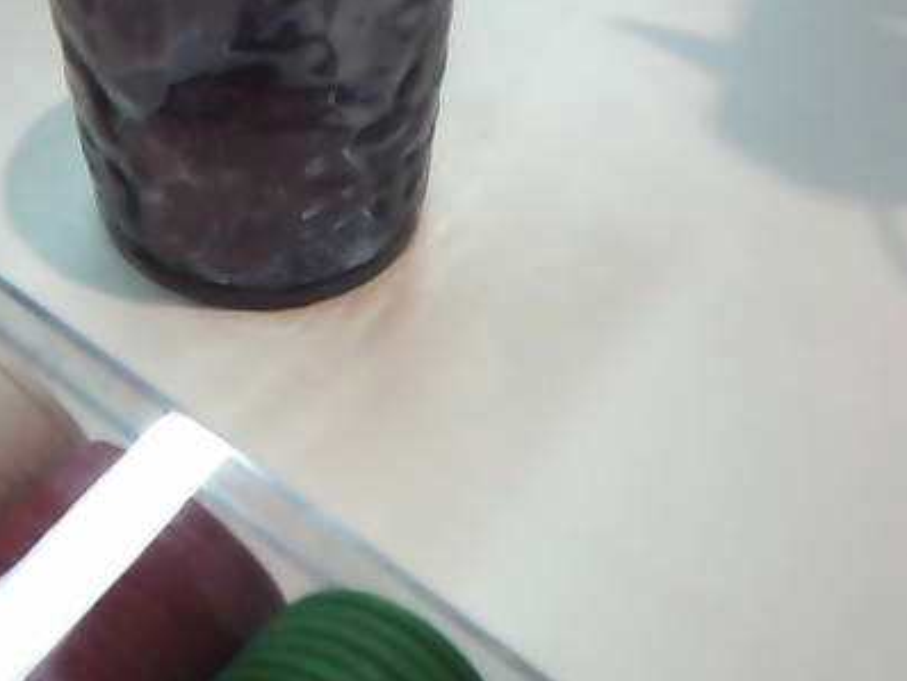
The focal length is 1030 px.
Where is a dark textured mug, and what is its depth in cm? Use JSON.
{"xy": [249, 76], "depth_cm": 16.8}
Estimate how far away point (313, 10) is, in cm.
15.9
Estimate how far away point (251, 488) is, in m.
0.182
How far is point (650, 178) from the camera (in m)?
0.237
